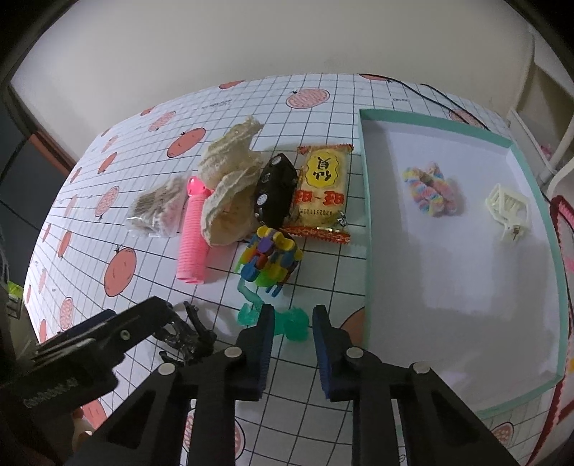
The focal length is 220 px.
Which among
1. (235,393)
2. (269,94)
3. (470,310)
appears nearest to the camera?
(235,393)

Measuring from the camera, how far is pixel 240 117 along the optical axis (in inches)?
10.97

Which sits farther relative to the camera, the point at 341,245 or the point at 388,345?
the point at 341,245

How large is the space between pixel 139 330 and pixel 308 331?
111 mm

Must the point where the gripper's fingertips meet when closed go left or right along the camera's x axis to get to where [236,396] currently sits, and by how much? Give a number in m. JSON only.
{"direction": "left", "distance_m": 0.021}

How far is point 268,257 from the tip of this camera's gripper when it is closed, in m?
0.04

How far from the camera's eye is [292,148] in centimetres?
22.7

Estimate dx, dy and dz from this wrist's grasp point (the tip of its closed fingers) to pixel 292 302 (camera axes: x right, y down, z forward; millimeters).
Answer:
(0, 0, 33)

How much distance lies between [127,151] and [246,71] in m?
0.30

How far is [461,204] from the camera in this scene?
16.0cm

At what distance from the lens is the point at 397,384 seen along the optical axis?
61 mm

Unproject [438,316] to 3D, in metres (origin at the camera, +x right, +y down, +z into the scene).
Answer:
(0.110, 0.047, 0.133)

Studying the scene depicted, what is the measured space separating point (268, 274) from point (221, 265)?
6.1 cm

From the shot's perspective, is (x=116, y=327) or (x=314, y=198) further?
(x=314, y=198)

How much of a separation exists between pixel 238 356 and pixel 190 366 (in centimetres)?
2.0

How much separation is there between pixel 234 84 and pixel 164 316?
44.8 cm

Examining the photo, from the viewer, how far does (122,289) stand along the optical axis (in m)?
0.20

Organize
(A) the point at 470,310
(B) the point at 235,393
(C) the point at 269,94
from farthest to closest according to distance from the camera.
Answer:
1. (C) the point at 269,94
2. (A) the point at 470,310
3. (B) the point at 235,393

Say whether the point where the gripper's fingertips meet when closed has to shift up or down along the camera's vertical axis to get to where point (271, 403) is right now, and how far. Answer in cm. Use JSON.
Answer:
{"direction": "down", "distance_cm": 7.3}

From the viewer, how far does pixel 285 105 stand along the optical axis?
0.27 m

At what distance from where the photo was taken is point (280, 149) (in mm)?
230

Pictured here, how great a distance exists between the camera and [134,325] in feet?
0.28

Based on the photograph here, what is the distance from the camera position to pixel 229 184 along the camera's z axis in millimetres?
159

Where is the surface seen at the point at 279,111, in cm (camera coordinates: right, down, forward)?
(-1.6, -19.9, 26.5)

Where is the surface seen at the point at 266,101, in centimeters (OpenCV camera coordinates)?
(-3.8, -23.8, 28.6)

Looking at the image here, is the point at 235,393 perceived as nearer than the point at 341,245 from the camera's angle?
Yes

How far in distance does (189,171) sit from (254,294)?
0.20 meters
